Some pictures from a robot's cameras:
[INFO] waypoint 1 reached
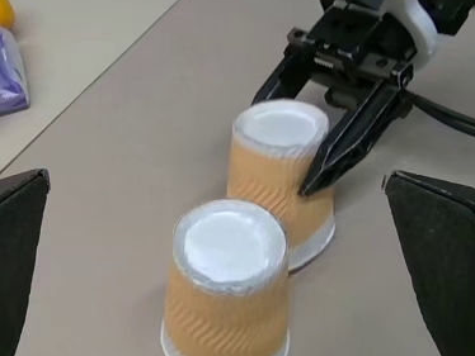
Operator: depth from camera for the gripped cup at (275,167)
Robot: approx. 27.1cm
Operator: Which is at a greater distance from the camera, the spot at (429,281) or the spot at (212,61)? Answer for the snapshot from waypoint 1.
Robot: the spot at (212,61)
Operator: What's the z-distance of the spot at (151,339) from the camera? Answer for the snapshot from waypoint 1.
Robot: approx. 27.5cm
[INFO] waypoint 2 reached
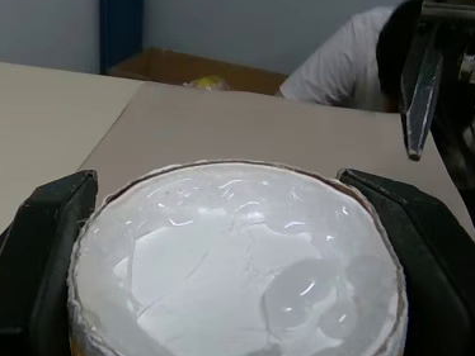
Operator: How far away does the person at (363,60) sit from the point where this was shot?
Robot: approx. 96.5cm
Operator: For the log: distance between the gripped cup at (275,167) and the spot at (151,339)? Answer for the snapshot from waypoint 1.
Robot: approx. 11.6cm
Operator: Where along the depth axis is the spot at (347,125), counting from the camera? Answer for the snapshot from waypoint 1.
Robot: approx. 28.4cm
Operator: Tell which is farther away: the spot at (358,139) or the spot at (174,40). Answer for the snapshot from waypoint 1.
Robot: the spot at (174,40)
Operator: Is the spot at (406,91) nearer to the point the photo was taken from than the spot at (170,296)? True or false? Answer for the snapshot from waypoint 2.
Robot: false
